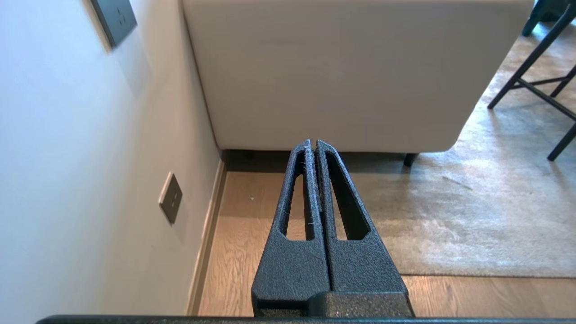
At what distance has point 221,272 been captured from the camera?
91.3 cm

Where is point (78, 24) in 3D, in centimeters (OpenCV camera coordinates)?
(-25.5, -17.6, 36.3)

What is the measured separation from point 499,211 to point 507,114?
0.63 meters

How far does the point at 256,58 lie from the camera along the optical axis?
79.2 centimetres

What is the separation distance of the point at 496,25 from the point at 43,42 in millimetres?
893

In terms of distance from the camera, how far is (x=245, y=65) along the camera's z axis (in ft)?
2.65

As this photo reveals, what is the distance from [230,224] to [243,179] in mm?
200

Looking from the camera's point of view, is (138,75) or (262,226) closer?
(138,75)

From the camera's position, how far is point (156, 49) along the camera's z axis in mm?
573

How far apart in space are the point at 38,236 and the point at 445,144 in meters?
1.09

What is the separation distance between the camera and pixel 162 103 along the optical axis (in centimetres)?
60.1

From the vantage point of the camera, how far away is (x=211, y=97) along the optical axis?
35.05 inches

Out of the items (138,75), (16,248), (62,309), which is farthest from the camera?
(138,75)

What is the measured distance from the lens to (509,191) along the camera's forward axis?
1.12 metres

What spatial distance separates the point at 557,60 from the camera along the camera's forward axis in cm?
179.4

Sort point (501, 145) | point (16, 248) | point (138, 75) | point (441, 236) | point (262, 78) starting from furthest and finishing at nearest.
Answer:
point (501, 145) → point (441, 236) → point (262, 78) → point (138, 75) → point (16, 248)

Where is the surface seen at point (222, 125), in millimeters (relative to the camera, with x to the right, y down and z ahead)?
(-212, -138, 975)

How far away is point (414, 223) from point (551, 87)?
1284mm

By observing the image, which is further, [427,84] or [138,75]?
[427,84]

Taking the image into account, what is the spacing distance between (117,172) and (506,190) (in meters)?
1.29

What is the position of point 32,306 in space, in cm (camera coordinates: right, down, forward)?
(-26.1, 14.2, 30.5)

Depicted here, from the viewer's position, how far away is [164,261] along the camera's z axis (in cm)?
63.3
